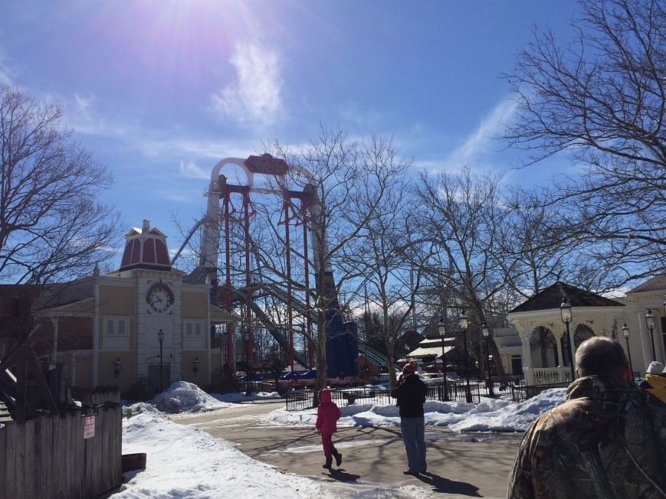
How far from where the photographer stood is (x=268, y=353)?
2540 inches

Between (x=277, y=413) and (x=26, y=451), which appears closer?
(x=26, y=451)

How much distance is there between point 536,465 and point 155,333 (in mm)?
41311

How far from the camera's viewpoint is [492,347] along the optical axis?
30082 mm

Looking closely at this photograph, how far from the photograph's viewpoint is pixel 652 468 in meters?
2.49

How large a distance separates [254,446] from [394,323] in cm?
1734

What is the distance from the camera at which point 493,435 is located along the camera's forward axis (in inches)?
556

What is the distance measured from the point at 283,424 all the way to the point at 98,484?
11625 millimetres

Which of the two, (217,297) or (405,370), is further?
(217,297)

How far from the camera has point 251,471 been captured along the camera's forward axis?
351 inches

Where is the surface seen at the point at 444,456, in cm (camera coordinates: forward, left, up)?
(1125, -206, -385)

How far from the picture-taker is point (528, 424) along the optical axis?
47.7 feet

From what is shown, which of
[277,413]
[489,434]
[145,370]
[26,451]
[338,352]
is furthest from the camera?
[338,352]

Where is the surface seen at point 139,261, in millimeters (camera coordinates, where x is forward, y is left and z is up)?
(42158, 13494, -838)

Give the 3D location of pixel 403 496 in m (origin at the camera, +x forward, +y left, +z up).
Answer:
(8.12, -0.95, -3.32)

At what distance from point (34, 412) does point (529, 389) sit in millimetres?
16854

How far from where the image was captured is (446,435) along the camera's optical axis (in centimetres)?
1460

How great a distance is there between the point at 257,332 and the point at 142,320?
29958 mm

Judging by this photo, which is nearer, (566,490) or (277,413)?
(566,490)

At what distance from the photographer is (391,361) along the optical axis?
25840mm

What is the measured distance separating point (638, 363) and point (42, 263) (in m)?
30.2

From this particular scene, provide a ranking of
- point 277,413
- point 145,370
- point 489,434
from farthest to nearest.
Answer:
point 145,370
point 277,413
point 489,434

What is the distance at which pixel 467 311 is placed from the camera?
31.1 metres
